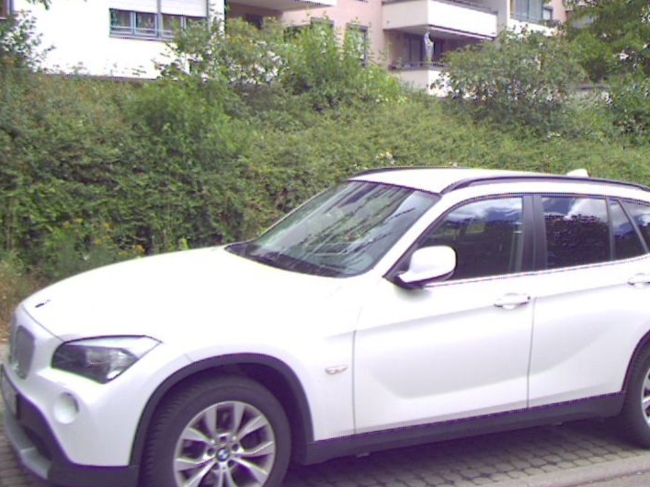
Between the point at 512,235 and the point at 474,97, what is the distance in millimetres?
7402

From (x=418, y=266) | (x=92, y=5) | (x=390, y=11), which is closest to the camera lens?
(x=418, y=266)

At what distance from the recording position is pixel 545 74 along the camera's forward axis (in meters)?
11.5

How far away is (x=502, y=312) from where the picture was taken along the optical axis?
4658mm

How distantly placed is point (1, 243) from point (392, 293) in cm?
483

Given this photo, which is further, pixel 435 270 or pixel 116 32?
pixel 116 32

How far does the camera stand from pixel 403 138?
10.5m

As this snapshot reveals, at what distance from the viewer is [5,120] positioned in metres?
8.26

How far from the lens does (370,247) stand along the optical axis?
4.44 meters

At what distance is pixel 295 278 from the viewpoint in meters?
4.39

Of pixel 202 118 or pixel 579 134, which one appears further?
pixel 579 134

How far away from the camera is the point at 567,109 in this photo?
41.0 feet

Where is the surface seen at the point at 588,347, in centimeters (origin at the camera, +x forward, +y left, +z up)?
(496, -146, -55)

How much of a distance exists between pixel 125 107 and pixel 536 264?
543 cm

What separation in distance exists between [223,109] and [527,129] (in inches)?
163

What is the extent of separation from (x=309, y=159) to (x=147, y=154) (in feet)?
5.82

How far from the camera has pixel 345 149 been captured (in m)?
9.98

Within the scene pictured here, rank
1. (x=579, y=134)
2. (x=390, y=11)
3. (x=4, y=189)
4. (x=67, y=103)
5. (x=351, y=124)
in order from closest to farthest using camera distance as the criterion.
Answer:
1. (x=4, y=189)
2. (x=67, y=103)
3. (x=351, y=124)
4. (x=579, y=134)
5. (x=390, y=11)

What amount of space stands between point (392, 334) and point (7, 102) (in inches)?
213

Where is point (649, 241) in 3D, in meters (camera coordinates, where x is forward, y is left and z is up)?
(5.21, -1.91, 0.01)

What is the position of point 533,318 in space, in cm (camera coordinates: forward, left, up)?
(474, -110, -38)

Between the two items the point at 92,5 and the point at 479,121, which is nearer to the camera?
the point at 479,121

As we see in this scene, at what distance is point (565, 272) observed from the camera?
4.94 m
